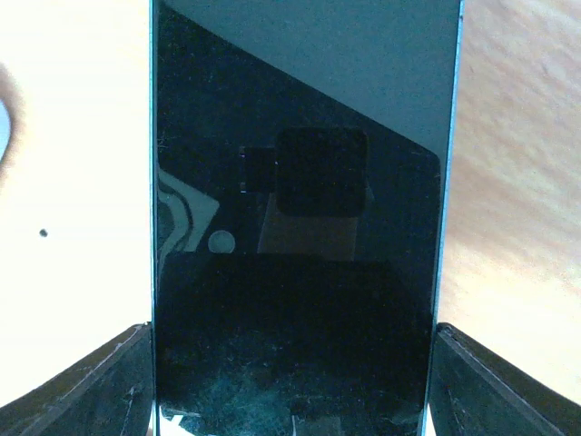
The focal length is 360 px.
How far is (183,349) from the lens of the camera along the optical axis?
0.09 meters

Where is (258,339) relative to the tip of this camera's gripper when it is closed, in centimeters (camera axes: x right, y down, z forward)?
(-0.8, -0.3, -0.7)

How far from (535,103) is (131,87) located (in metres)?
0.13

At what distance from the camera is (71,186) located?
12.6 cm

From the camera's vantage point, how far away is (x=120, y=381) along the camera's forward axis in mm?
75

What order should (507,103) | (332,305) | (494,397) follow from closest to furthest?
1. (494,397)
2. (332,305)
3. (507,103)

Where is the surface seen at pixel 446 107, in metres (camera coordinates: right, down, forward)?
(0.036, -0.025, 0.081)

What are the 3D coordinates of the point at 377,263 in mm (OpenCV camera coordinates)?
(21, 12, 85)

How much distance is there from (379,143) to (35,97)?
0.12 metres

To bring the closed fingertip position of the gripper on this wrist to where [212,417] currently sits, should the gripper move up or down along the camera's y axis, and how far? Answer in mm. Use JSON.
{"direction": "down", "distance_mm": 18}

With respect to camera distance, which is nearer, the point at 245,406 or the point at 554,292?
the point at 245,406

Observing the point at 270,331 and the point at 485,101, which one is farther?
the point at 485,101

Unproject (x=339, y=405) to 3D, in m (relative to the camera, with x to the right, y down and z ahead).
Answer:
(0.013, 0.048, 0.090)

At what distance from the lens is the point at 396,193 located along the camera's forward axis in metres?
0.08

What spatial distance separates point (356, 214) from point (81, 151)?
0.323 feet

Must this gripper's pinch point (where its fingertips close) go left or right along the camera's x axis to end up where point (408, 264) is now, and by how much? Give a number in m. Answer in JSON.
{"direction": "right", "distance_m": 0.028}

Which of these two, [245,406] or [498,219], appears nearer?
[245,406]

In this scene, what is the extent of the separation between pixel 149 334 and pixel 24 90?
0.09 metres

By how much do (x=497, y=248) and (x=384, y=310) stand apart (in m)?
0.06

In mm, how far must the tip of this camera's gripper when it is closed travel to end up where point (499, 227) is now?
83

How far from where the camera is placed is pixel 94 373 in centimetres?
6.7

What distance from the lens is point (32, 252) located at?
13.4cm

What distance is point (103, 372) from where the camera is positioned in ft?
0.23

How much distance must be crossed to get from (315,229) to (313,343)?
0.094ft

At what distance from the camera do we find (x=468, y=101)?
0.368 feet

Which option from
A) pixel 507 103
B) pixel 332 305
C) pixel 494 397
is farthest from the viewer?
pixel 507 103

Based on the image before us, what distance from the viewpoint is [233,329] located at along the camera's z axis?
88 millimetres
